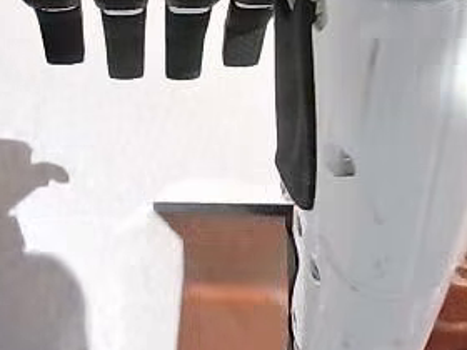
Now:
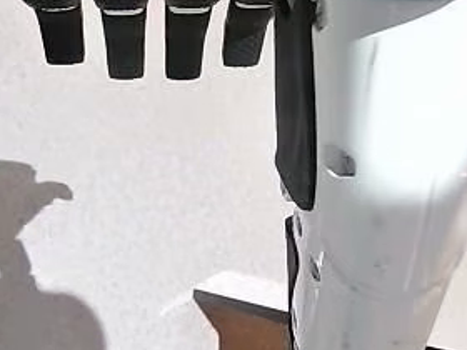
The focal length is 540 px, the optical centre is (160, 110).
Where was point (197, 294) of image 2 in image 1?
[158, 212]
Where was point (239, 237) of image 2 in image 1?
[195, 154]
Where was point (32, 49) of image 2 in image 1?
out of view
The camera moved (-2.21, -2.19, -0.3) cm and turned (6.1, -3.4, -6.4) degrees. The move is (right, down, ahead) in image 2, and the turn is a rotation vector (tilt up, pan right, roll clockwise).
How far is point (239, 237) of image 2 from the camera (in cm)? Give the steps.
Same point in image 1: (195, 154)
Lens distortion: small
Without the rotation = (195, 154) rotated by (-6.1, 3.4, 6.4) degrees = (220, 218)
Parallax in x = 220 − 239 = -19 px
Pixels from centre = 220 − 160 = 60 px
Depth = (focal length × move right − pixels from centre × move ahead) ÷ parallax = (540 × (-2.21) − 60 × (-0.3)) ÷ (-19) = (-1193.4 − (-18)) ÷ (-19) = -1175.4 ÷ (-19) = 61.9 cm
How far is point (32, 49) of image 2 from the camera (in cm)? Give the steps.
Same point in image 1: out of view, so can't triangulate
Depth ≈ 59.8 cm
